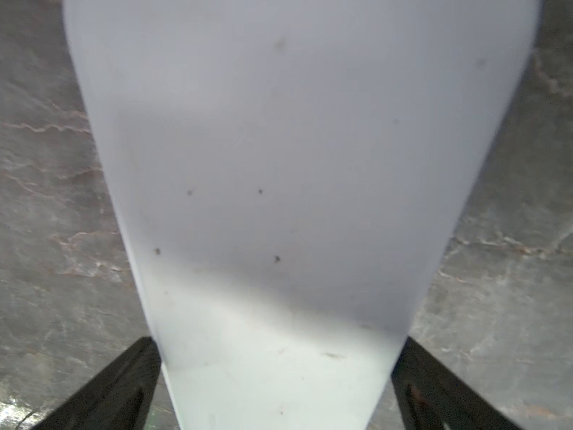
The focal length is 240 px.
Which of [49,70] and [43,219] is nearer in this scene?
[49,70]

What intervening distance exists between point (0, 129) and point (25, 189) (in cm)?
2.2

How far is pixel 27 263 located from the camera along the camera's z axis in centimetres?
10.6

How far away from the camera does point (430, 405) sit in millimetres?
76

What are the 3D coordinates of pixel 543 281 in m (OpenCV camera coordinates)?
(0.107, 0.026, 0.109)

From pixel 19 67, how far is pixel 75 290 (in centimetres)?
9.3

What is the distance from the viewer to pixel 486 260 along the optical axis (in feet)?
0.342

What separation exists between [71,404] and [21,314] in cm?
10.8

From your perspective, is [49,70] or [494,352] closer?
[49,70]

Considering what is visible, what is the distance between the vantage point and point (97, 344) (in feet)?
0.437

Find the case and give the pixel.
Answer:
(277, 186)

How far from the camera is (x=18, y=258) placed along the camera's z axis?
10.5 centimetres

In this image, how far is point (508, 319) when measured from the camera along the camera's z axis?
120 mm

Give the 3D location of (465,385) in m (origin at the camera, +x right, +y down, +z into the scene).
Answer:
(0.050, 0.045, 0.072)

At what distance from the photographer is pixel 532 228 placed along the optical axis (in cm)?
9.7

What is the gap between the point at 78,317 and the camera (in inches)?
4.84

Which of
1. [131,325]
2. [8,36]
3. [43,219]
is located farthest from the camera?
[131,325]

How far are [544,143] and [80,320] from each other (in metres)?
0.212
